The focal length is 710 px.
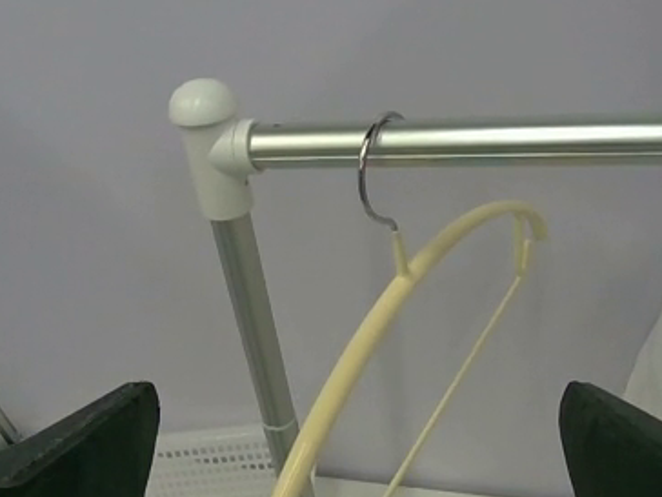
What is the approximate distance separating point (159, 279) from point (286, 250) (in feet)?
0.53

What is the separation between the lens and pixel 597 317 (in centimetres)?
59.6

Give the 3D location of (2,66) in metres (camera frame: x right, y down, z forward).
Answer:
(-0.289, -0.159, 0.655)

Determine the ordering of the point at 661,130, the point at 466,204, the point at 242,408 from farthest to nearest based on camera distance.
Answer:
the point at 242,408, the point at 466,204, the point at 661,130

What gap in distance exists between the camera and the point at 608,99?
1.628ft

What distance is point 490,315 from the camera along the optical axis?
63.1cm

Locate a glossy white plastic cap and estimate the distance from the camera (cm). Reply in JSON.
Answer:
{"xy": [208, 108], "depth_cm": 31.4}

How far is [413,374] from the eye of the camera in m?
0.70

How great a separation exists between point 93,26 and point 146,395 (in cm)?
52.5

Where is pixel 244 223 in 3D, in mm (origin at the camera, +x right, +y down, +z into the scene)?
(-42, -12, 350)

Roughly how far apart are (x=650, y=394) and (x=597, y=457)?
0.48 meters

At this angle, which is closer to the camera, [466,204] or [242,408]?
[466,204]

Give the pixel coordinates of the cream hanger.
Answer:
[353,381]

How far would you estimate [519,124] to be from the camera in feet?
0.93

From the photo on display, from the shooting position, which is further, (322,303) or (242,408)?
(242,408)

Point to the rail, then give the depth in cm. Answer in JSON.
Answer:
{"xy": [577, 139], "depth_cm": 27.4}

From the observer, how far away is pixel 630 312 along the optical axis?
583 mm

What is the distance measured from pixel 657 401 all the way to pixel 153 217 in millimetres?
478

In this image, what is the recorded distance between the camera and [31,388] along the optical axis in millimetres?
941

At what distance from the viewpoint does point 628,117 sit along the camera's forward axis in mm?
273
